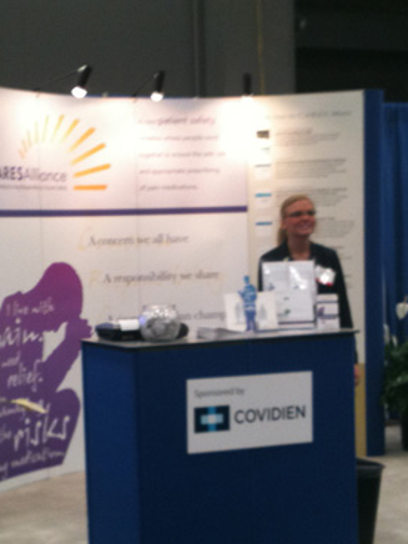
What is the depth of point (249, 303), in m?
4.137
